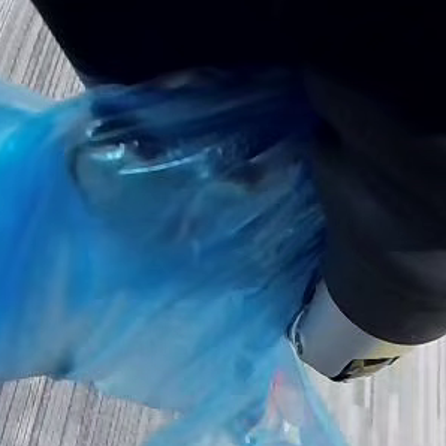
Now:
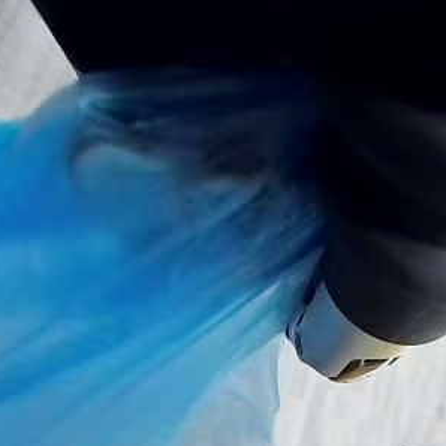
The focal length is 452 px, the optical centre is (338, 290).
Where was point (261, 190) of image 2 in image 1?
moved
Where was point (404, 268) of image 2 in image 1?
on the gripper
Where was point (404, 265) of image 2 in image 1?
on the gripper
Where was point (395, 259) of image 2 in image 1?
on the gripper
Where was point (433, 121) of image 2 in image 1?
on the gripper
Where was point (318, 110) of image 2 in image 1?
on the gripper
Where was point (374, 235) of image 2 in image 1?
on the gripper
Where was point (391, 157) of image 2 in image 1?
on the gripper
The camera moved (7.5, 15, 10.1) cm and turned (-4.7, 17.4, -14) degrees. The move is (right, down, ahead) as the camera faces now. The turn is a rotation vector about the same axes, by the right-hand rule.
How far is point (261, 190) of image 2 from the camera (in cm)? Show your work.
Match in image 1: it moved, so can't triangulate
Depth ≈ 9.3 cm
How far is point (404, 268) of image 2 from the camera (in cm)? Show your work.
Match in image 1: it moves with the camera, so can't triangulate
Depth ≈ 8.0 cm
